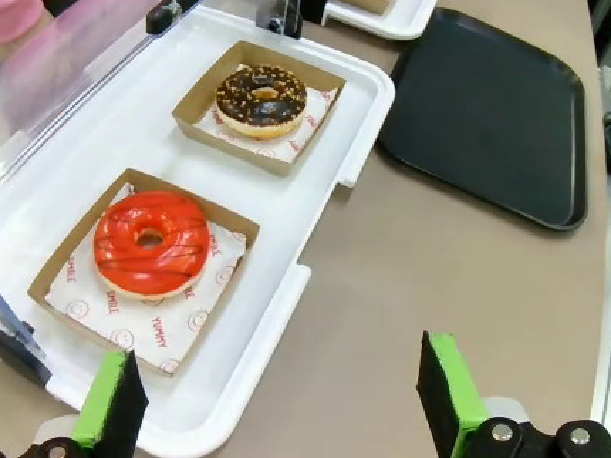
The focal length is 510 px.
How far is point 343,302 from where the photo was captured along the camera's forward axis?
425 mm

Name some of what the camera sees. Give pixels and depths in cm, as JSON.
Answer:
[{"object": "tray", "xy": [489, 108], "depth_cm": 59.7}, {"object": "red donut", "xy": [152, 243], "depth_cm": 39.2}]

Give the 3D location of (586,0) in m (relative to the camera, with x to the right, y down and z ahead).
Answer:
(0.589, -0.462, 0.881)

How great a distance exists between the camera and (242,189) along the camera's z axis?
46.7 centimetres

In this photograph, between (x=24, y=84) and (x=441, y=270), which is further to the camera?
(x=441, y=270)

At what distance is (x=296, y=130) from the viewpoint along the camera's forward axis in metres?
0.514

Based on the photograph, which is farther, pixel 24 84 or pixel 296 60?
pixel 296 60

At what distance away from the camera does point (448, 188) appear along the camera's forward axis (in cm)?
51.5

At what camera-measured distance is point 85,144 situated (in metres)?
0.471

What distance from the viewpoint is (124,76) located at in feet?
1.757

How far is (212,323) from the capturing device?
39.0cm

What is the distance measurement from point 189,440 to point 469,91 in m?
0.514

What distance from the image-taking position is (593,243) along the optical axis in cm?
50.7

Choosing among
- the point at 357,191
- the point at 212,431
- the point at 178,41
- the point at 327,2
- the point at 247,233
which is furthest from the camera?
the point at 327,2

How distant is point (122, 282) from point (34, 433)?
135mm

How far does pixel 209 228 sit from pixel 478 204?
0.910 feet

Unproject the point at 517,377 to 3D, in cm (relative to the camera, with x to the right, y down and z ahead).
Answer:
(18.5, 12.8, 40.8)

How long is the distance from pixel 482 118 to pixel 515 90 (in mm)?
97
